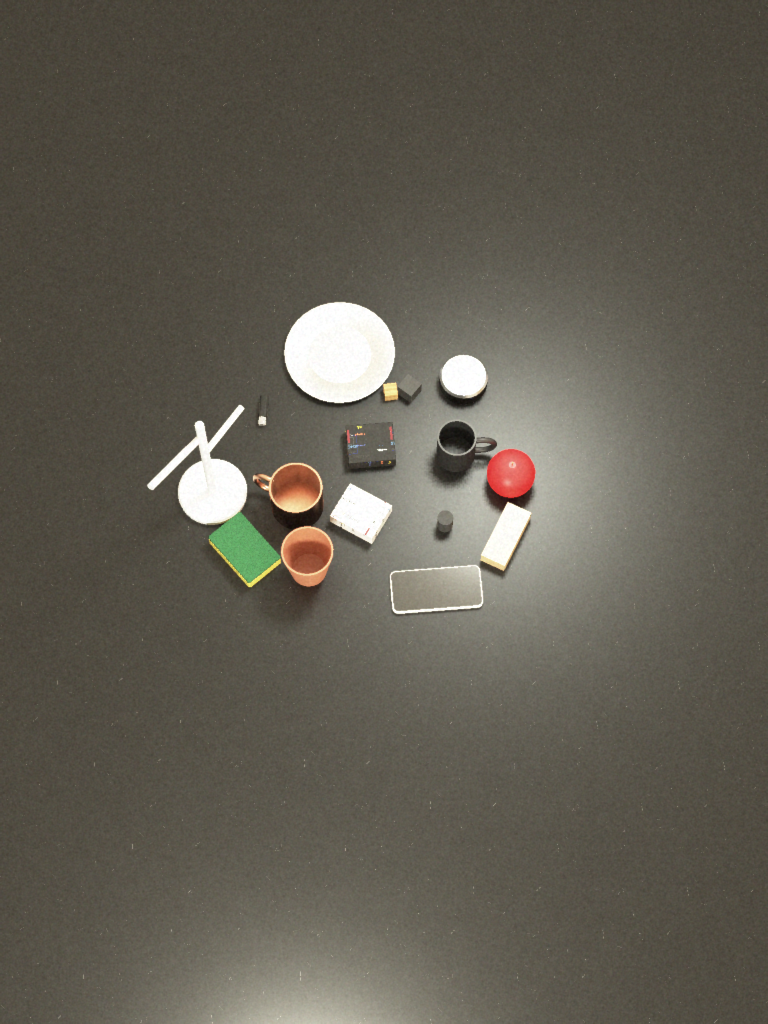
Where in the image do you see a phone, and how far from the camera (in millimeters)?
[436, 589], 3677 millimeters

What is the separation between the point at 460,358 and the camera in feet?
12.465

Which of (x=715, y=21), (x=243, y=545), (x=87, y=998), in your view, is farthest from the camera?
(x=715, y=21)

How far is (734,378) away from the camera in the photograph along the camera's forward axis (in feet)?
12.550

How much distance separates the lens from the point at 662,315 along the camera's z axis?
12.692ft

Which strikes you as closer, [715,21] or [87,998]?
[87,998]

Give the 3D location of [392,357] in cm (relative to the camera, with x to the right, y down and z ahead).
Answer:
(1.5, -27.3, 382.2)

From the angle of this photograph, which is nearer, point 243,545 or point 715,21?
point 243,545

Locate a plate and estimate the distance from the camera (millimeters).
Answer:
(339, 352), 3837 millimeters

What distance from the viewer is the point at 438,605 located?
366.7 centimetres

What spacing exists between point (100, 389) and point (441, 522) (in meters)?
0.655

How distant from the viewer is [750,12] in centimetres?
409.3

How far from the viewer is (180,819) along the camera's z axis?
11.628 feet

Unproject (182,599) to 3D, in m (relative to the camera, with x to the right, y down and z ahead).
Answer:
(-0.343, 0.149, 3.678)

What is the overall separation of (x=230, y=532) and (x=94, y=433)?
0.314 metres

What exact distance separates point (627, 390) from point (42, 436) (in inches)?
40.60

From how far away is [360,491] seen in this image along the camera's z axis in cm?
371.7

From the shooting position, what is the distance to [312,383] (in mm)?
3808

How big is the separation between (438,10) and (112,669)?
1.413 m
